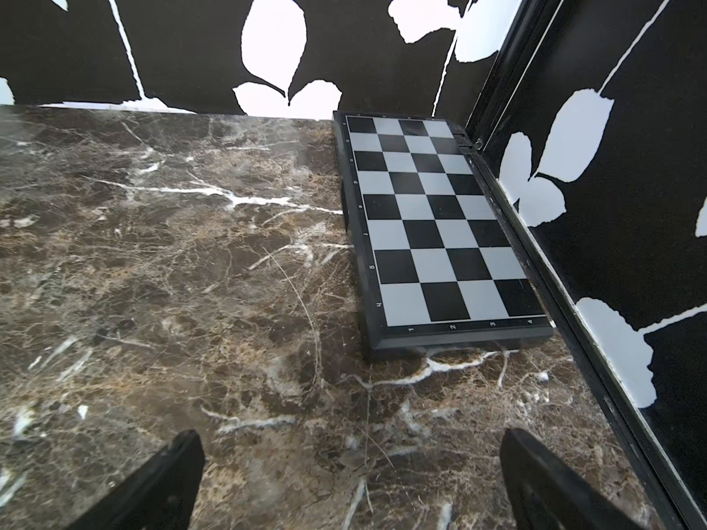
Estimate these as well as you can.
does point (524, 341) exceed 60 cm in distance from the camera No
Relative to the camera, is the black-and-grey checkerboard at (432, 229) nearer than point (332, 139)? Yes
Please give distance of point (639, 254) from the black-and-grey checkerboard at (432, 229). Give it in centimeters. About 21.1 cm
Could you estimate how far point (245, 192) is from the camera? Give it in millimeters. About 305 mm
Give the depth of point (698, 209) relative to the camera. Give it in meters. About 0.259 m
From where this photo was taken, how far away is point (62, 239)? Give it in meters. About 0.243 m
